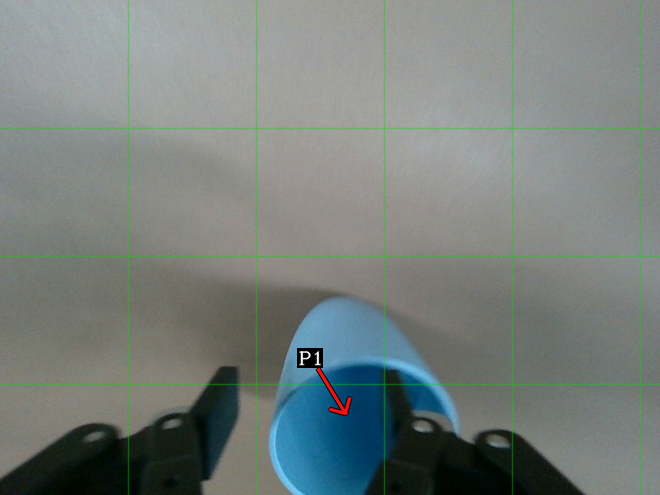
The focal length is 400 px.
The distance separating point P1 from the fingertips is 8.0 cm.
